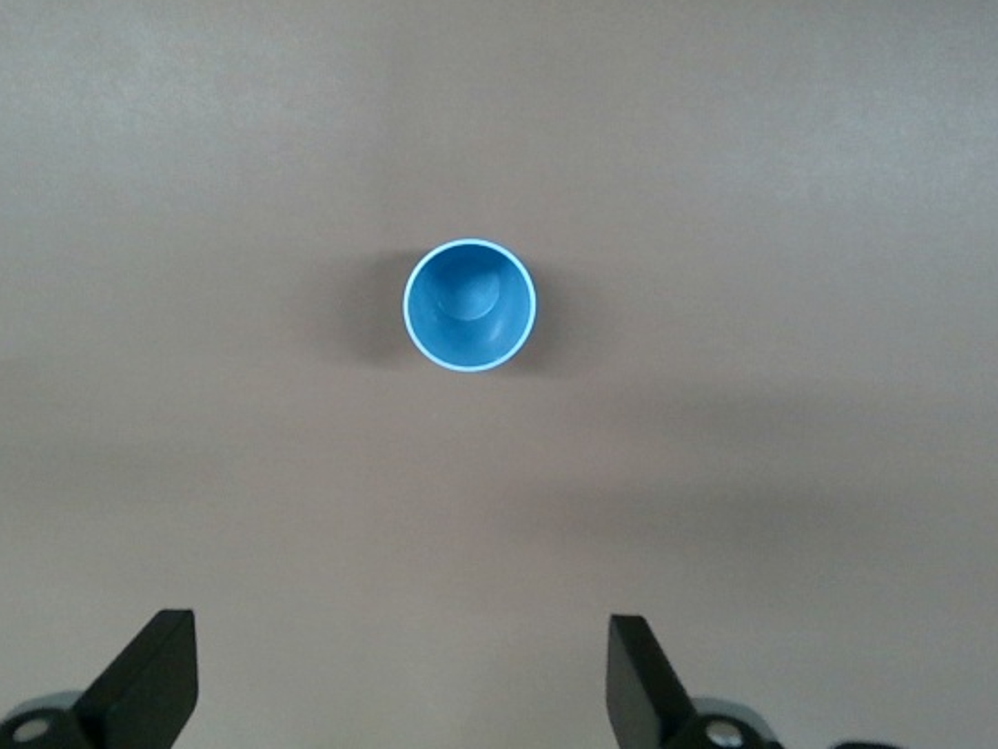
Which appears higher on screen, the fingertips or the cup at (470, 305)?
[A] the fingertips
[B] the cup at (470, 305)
B
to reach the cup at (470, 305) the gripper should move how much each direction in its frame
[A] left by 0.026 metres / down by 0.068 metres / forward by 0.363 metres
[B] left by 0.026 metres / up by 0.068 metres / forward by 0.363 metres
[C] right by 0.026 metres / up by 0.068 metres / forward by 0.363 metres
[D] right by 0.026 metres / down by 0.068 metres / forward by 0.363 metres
C
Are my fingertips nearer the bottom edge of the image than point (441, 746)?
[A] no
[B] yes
A
